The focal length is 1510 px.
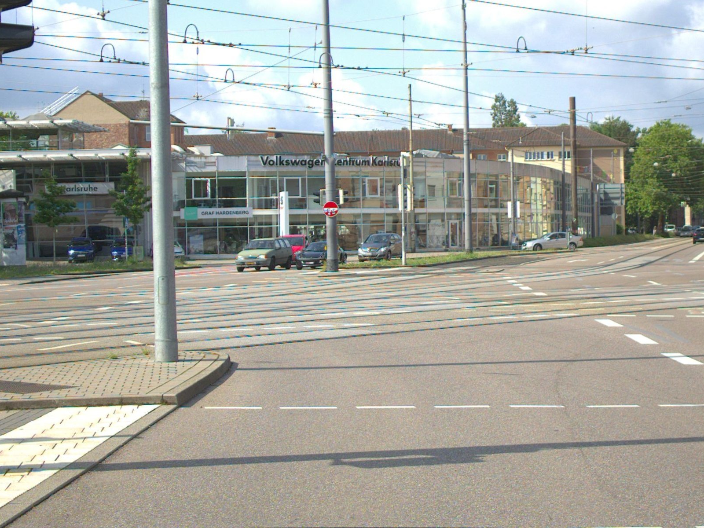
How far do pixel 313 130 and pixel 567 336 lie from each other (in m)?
37.1

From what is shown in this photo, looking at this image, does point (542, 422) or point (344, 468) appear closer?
point (344, 468)

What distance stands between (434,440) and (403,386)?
439 cm

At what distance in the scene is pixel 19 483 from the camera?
941cm

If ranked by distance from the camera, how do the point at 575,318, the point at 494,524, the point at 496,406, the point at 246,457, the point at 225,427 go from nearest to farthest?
the point at 494,524 → the point at 246,457 → the point at 225,427 → the point at 496,406 → the point at 575,318

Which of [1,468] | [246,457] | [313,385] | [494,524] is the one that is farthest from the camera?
[313,385]

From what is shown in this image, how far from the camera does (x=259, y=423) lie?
1255cm

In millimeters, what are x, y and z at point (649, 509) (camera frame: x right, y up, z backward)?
(1701, -1393, -8605)

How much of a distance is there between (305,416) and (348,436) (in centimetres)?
132

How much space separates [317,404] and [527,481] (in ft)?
15.1

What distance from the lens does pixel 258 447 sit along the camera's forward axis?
11117 mm

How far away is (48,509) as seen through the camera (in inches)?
340

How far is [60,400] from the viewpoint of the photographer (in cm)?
1335

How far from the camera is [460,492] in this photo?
9.27 metres

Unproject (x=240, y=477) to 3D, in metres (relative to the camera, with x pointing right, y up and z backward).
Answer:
(-0.72, -1.37, -9.77)

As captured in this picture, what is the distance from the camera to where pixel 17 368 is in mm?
17958

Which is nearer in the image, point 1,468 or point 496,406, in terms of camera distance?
point 1,468

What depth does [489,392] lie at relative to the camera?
15.1m

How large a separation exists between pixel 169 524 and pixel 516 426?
488 cm

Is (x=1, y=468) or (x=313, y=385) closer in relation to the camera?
(x=1, y=468)

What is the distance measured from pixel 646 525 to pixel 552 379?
8.47 m

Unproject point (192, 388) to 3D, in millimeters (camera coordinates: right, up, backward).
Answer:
(-1491, -1157, -14146)

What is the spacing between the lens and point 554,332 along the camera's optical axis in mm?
23051
